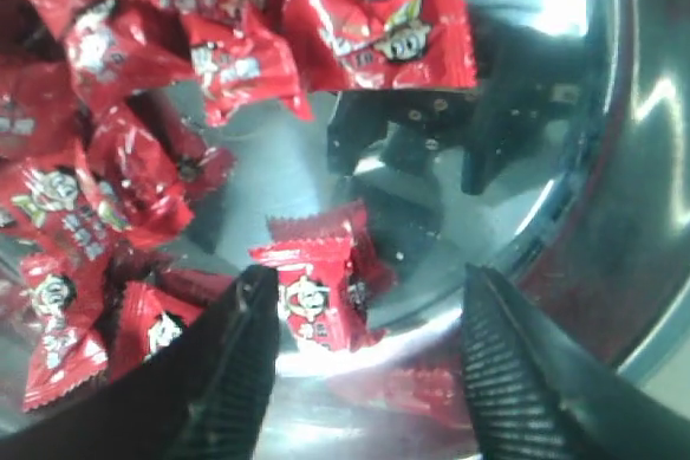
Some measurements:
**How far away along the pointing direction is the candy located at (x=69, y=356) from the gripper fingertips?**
33 mm.

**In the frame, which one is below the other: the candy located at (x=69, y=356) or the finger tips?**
The candy located at (x=69, y=356).

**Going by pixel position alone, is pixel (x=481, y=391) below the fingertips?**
Yes.

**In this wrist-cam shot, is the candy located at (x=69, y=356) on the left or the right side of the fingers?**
Left.

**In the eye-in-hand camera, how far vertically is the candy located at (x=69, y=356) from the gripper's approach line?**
Down by 39 mm.

